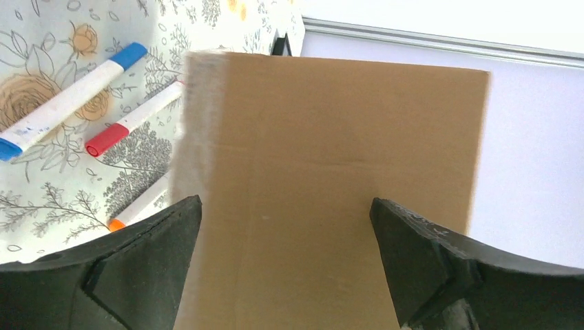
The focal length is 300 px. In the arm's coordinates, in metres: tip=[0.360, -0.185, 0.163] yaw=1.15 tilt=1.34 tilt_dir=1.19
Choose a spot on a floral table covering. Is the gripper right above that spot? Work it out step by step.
Floral table covering: at (67, 189)
Going straight down, the gripper lands at: (263, 200)
Gap right in the image ≈ 0.000 m
Gap up in the image ≈ -0.034 m (measured in the arm's xy plane; from this camera angle, the point appears above the landing spot)
Image right, in the arm's axes = (cos(yaw), sin(yaw)) = (cos(1.15), sin(1.15)) = (0.408, 0.913)
Image up, in the arm's axes = (-sin(yaw), cos(yaw)) = (-0.913, 0.408)
Move = gap right · image right + gap up · image up = 0.000 · (0.408, 0.913) + (-0.034) · (-0.913, 0.408) = (0.031, -0.014) m
New position = tip + move = (0.360, -0.185) + (0.031, -0.014) = (0.391, -0.199) m
Distance to move = √(0.031² + (-0.014)²) = 0.034 m
Lined up (within 0.02 m)? 0.034 ≥ 0.02, so no
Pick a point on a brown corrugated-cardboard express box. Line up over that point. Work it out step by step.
Brown corrugated-cardboard express box: at (319, 134)
Going straight down, the gripper lands at: (263, 200)
Gap right in the image ≈ 0.031 m
Gap up in the image ≈ 0.022 m
Image right, in the arm's axes = (cos(yaw), sin(yaw)) = (cos(1.15), sin(1.15)) = (0.408, 0.913)
Image up, in the arm's axes = (-sin(yaw), cos(yaw)) = (-0.913, 0.408)
Move = gap right · image right + gap up · image up = 0.031 · (0.408, 0.913) + 0.022 · (-0.913, 0.408) = (-0.007, 0.037) m
New position = tip + move = (0.360, -0.185) + (-0.007, 0.037) = (0.353, -0.148) m
Distance to move = √((-0.007)² + 0.037²) = 0.038 m
Lined up before moving (within 0.02 m)? 0.038 ≥ 0.02, so no
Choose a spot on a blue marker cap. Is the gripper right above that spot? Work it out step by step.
Blue marker cap: at (132, 53)
Going straight down, the gripper lands at: (263, 200)
Gap right in the image ≈ 0.094 m (measured in the arm's xy plane; from this camera angle, the point appears left of the landing spot)
Gap up in the image ≈ 0.017 m
Image right, in the arm's axes = (cos(yaw), sin(yaw)) = (cos(1.15), sin(1.15)) = (0.408, 0.913)
Image up, in the arm's axes = (-sin(yaw), cos(yaw)) = (-0.913, 0.408)
Move = gap right · image right + gap up · image up = 0.094 · (0.408, 0.913) + 0.017 · (-0.913, 0.408) = (0.023, 0.093) m
New position = tip + move = (0.360, -0.185) + (0.023, 0.093) = (0.383, -0.092) m
Distance to move = √(0.023² + 0.093²) = 0.096 m
Lined up (within 0.02 m)? 0.096 ≥ 0.02, so no
